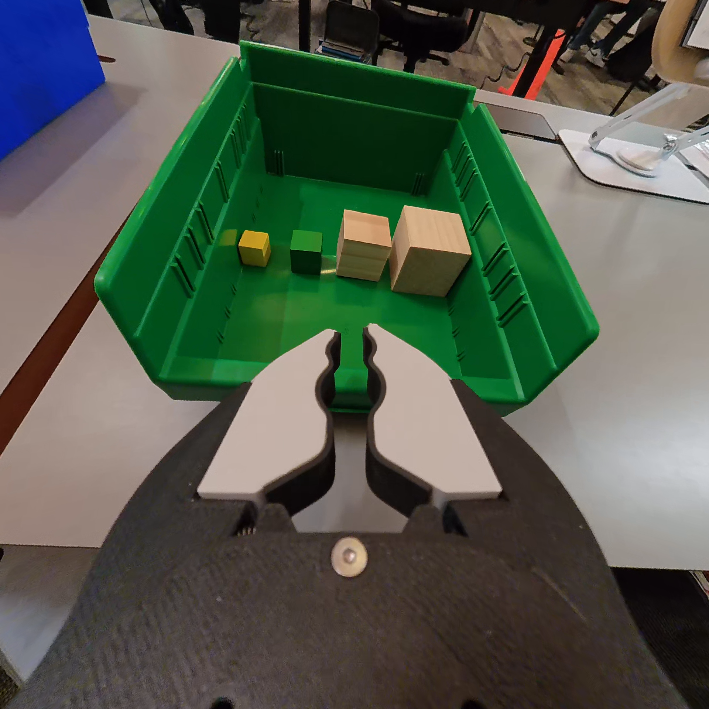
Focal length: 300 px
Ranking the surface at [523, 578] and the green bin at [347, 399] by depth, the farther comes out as the green bin at [347, 399].
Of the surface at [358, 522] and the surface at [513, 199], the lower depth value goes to the surface at [358, 522].
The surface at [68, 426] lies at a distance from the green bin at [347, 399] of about 0.168 metres.
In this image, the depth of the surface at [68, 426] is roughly 0.177 metres.
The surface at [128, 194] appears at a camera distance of 0.290 metres.
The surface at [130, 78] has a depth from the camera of 0.410 metres.
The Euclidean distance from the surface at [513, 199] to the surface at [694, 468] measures 0.242 metres.
